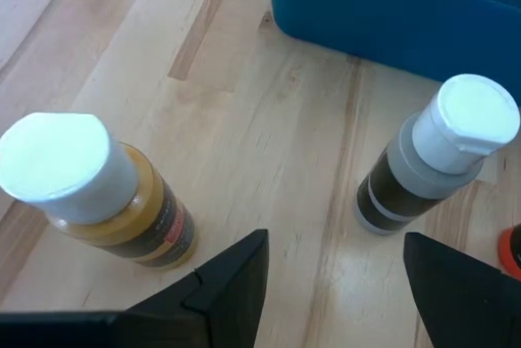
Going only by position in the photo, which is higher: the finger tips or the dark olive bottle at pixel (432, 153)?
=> The dark olive bottle at pixel (432, 153)
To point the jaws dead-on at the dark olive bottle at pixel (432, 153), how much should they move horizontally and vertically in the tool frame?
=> Right by 0.031 m, up by 0.029 m
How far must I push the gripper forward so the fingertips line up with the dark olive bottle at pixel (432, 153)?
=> ~0.009 m
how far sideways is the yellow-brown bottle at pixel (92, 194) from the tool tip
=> Left by 0.066 m
